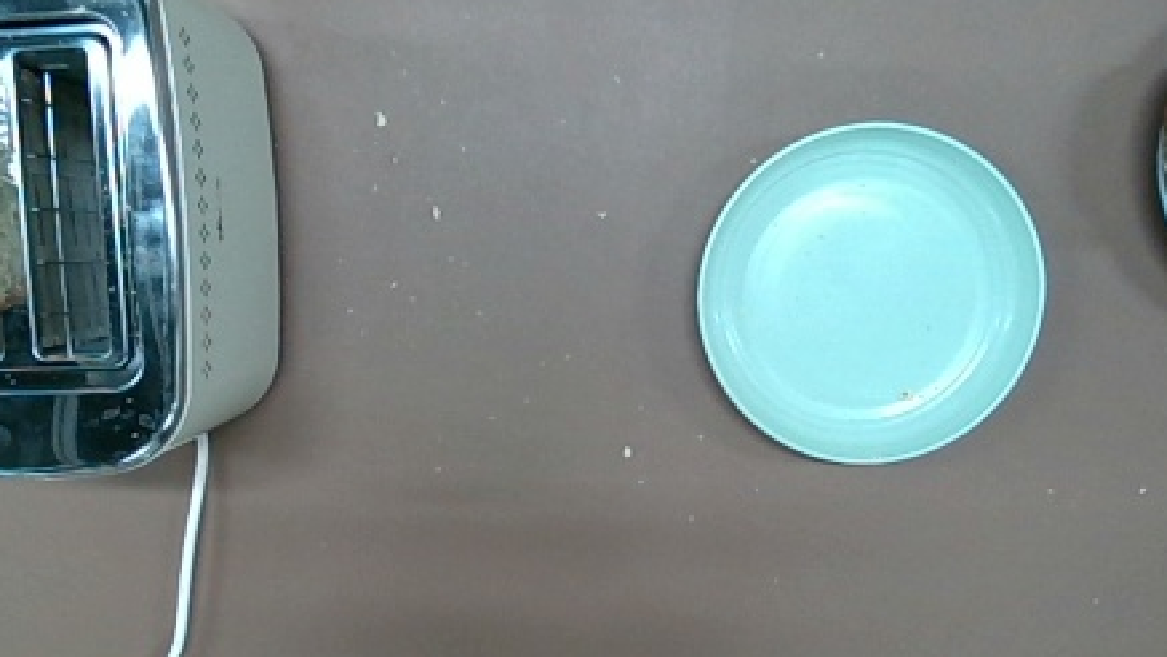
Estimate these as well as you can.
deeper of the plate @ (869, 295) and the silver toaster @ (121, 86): The plate.
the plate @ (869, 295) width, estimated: 19.8cm.
